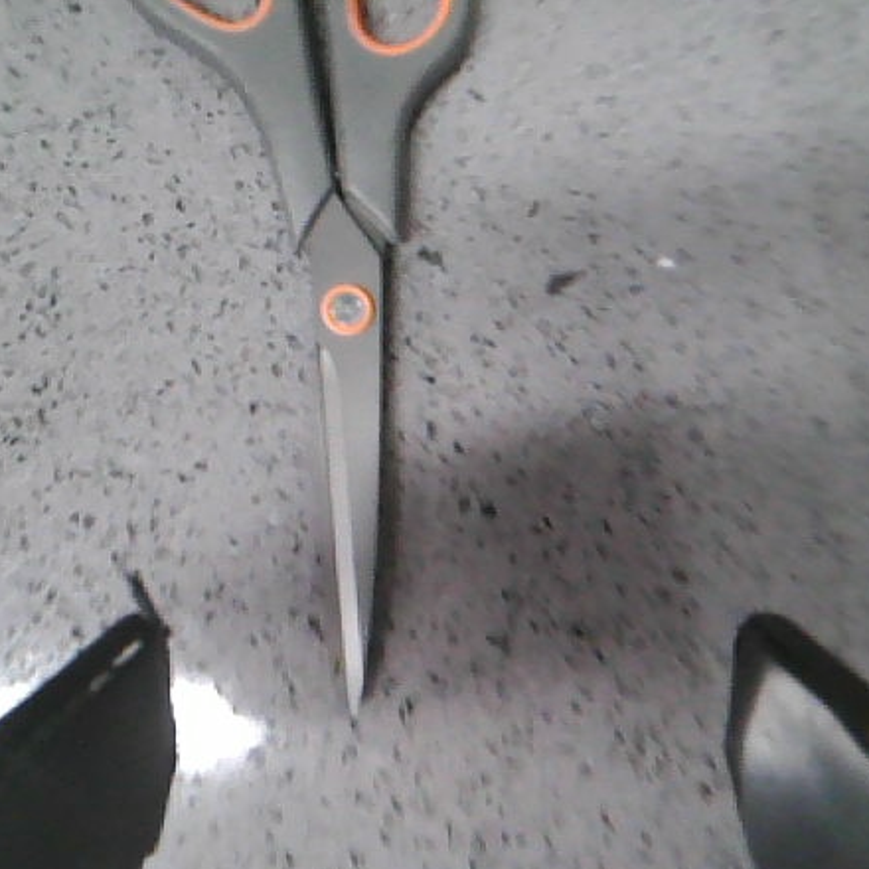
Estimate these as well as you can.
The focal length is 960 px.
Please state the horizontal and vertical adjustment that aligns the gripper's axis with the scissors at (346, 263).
Left: 2.4 centimeters, up: 2.9 centimeters.
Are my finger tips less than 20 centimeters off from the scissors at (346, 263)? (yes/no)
Yes.
